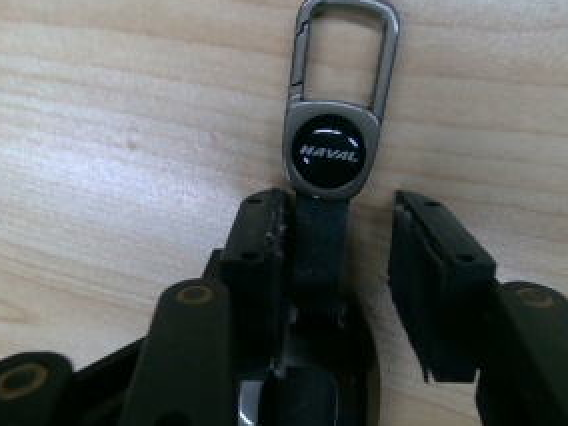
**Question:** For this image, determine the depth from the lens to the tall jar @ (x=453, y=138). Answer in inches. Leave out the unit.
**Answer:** not found

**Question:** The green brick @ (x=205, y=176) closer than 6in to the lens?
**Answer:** not in this picture

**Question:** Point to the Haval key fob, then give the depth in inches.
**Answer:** (x=331, y=153), 3.2in

